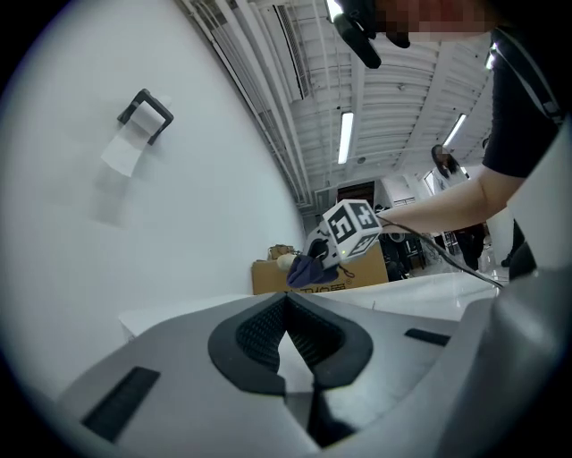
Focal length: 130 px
From the camera, how far is point (246,105), in mm? Return JSON.
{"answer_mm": 1288}
Which is the more faraway one, the box seen at (269,280) or point (193,236)? Return JSON.
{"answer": "box seen at (269,280)"}
I'm trying to tell which is farther from the camera, point (375,132) or point (180,129). Return JSON.
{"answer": "point (375,132)"}
